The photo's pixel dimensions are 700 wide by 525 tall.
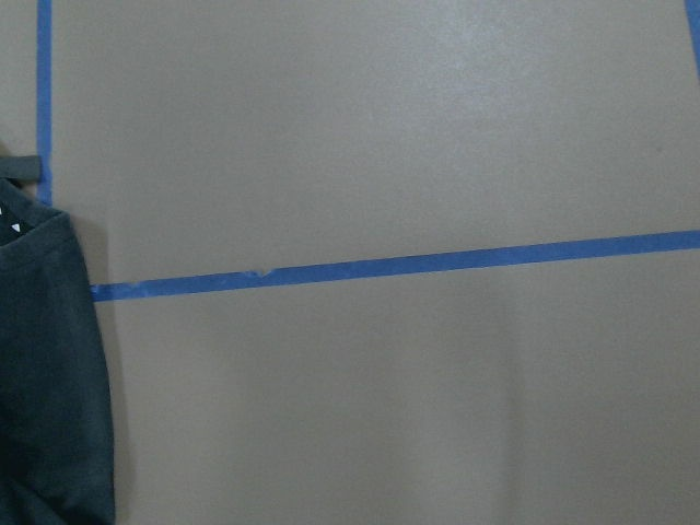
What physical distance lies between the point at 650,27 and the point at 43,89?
37.1 cm

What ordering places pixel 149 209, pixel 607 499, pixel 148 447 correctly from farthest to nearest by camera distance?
pixel 149 209, pixel 148 447, pixel 607 499

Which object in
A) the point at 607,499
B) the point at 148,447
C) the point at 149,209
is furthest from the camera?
the point at 149,209

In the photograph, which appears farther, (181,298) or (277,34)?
(277,34)

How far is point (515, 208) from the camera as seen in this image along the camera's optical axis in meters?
0.284

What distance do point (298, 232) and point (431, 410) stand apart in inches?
4.88

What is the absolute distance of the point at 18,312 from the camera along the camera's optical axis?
0.293 metres

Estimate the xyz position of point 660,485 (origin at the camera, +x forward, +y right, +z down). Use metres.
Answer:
(0.259, 0.159, 0.115)

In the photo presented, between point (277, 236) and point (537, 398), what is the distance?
16.8cm

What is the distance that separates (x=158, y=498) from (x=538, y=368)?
8.60 inches

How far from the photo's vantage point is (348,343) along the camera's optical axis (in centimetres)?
28.1

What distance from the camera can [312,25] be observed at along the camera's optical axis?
1.019ft

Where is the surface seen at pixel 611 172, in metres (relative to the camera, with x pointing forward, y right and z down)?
(0.283, 0.146, -0.050)

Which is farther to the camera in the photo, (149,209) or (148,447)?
(149,209)

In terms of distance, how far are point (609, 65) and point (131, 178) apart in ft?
0.949

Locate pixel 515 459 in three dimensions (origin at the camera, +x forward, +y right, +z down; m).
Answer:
(0.266, 0.087, 0.105)

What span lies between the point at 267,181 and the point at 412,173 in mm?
85

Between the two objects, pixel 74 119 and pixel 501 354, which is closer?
pixel 501 354

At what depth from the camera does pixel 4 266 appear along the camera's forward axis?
11.59 inches

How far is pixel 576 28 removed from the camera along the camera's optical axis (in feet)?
0.972

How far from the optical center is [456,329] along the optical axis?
27.8cm

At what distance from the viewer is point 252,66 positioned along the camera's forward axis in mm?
310

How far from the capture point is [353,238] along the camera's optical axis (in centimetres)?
28.9
